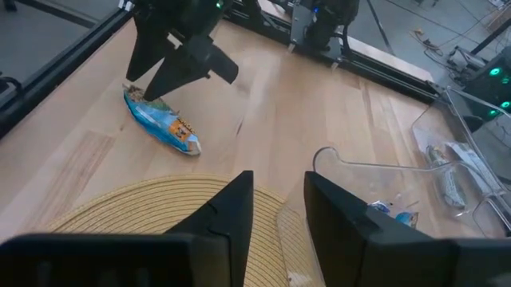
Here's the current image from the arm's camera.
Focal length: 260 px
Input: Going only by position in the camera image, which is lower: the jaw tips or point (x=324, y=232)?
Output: point (x=324, y=232)
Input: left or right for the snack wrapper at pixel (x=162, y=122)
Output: left
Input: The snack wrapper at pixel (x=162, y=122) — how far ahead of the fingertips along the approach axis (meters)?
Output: ~0.201 m
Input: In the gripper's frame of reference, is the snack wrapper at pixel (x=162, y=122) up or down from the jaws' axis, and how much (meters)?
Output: down 0.030 m
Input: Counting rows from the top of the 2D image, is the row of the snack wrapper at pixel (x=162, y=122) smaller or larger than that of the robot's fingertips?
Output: smaller
